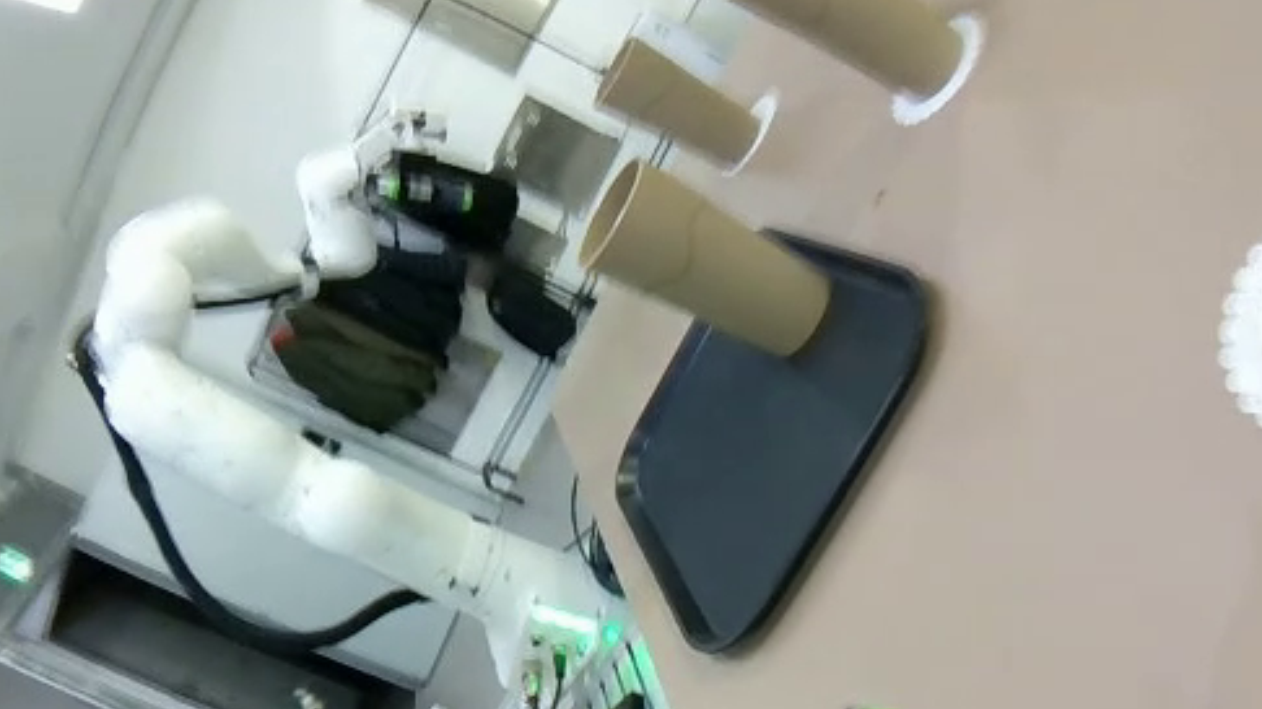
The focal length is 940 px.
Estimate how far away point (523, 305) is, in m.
4.267
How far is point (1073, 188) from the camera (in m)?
0.414
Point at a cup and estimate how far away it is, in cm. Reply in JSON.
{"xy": [655, 237], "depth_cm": 57.0}
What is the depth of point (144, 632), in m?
4.994
